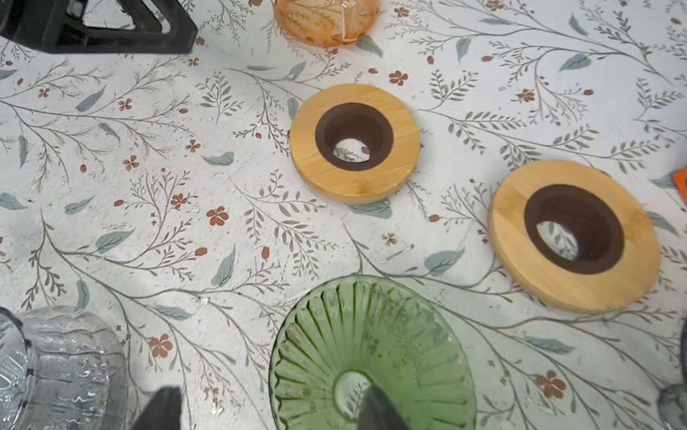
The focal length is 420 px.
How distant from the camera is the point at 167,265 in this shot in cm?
30.8

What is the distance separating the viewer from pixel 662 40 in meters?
0.43

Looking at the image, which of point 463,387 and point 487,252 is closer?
point 463,387

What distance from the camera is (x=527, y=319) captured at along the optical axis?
0.32 metres

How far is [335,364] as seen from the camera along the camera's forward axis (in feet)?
0.90

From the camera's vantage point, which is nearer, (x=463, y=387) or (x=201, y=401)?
(x=463, y=387)

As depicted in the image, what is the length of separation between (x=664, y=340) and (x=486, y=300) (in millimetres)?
107

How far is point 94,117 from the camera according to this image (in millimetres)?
353

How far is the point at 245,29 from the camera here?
40.5 centimetres

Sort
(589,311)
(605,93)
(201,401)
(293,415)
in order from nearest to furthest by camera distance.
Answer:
1. (293,415)
2. (201,401)
3. (589,311)
4. (605,93)

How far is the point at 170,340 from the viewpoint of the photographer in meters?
0.29

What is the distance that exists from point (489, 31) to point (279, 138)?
22.8 cm

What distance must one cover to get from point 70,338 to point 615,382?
32.8 cm

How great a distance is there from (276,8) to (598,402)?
0.38 m

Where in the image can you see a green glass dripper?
[309, 422]

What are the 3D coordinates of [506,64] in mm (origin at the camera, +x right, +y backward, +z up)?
(143, -406, 130)

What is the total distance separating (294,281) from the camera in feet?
1.02

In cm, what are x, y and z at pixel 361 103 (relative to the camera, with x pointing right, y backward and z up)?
(1.2, -34.4, 8.5)
